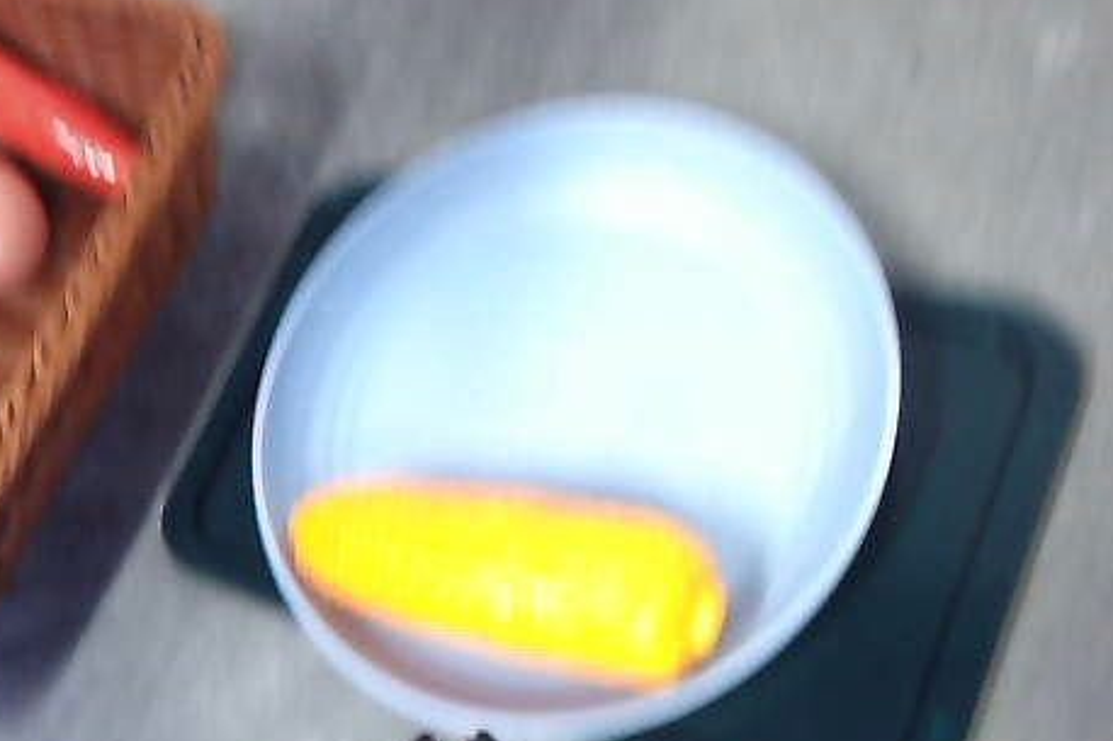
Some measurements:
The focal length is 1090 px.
Question: Which of these is tinier in real life, the plate seen at (611, 297) or the corn?
Answer: corn

Question: Which way in the image, up or down, should the robot move the plate seen at (611, 297) to put it at the corn?
Answer: down

